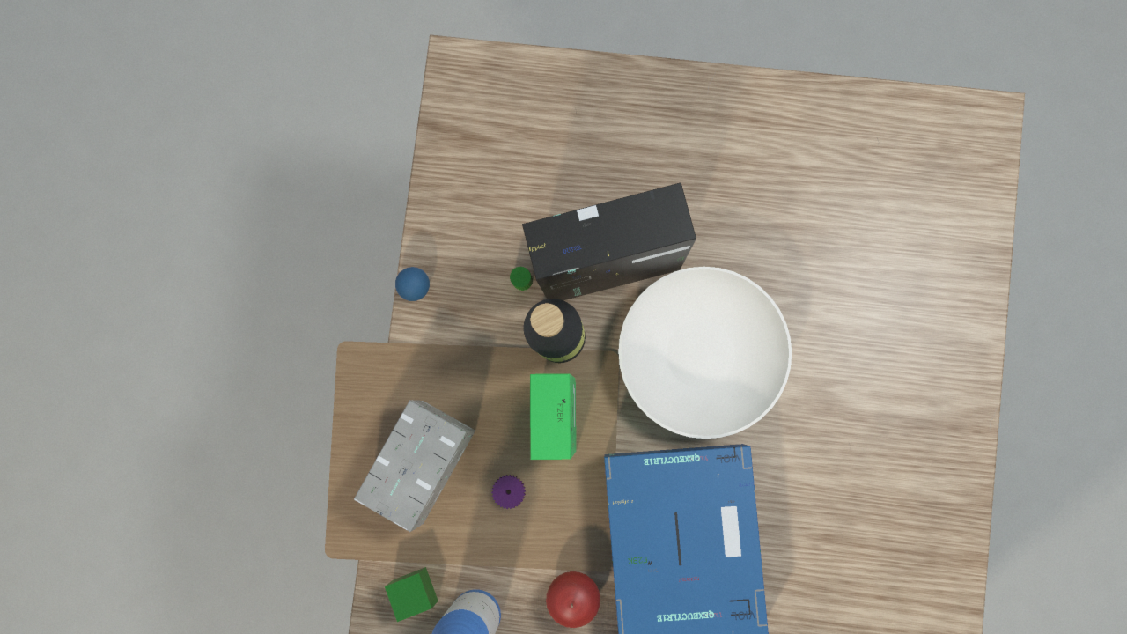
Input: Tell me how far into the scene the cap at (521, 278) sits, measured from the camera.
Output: Roughly 108.6 cm.
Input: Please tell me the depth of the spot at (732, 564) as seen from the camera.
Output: Roughly 101.3 cm.
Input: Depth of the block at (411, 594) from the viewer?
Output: Roughly 104.7 cm.
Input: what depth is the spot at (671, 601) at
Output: Roughly 101.2 cm.
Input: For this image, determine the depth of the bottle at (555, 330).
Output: Roughly 87.3 cm.
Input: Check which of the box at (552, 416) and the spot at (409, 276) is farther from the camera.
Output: The spot at (409, 276).
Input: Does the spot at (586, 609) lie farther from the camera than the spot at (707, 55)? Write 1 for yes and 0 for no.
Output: 0
